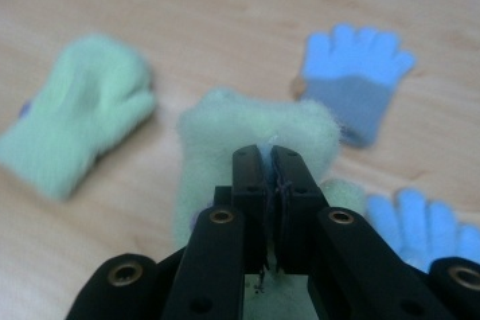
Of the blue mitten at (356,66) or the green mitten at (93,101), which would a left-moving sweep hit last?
The green mitten.
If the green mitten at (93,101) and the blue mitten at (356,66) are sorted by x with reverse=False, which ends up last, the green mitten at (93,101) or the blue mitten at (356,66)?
The blue mitten.
